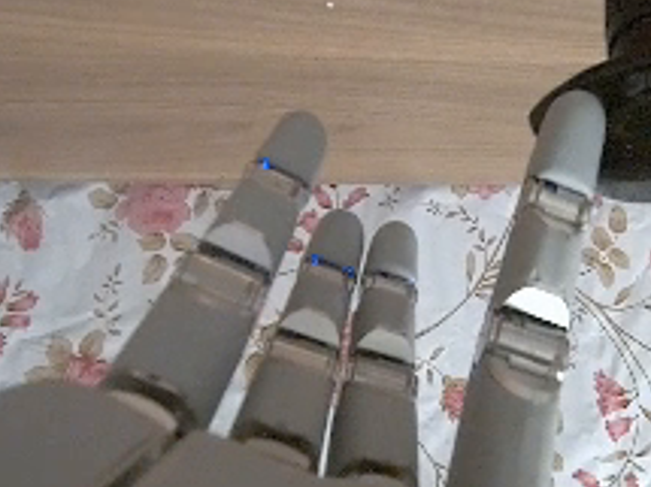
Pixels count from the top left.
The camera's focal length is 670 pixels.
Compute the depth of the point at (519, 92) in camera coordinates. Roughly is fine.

463 mm.

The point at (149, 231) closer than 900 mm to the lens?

Yes.

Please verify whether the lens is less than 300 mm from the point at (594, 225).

No.

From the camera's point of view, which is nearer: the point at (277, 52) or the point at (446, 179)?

The point at (277, 52).

